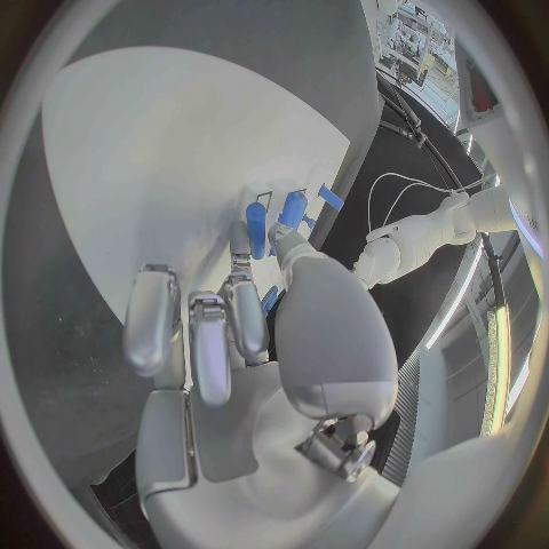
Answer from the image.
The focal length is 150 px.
If I'm looking through this camera, how far away is the point at (x=268, y=197)? Answer in a sentence.
Answer:
I'd estimate 12.4 centimetres.
Tell me how far into the scene the point at (x=212, y=185) sits, measured from the camera. Answer in a sentence.
Answer:
The point at (x=212, y=185) sits about 8.8 centimetres away.
I want the one farther from the camera, the point at (x=158, y=246) or the point at (x=295, y=151). Answer in a sentence.
Answer:
The point at (x=295, y=151) is the farther one.
quick check: the point at (x=320, y=125) or the point at (x=243, y=177) closer to cam? Answer in a sentence.
Answer:
The point at (x=243, y=177) is the nearer one.
depth from camera for the point at (x=296, y=207)
Answer in a sentence.
Answer:
The depth is 14.3 centimetres.
Distance from the point at (x=295, y=151) to the point at (x=320, y=125)? Tell me briefly.
Answer:
5.2 centimetres
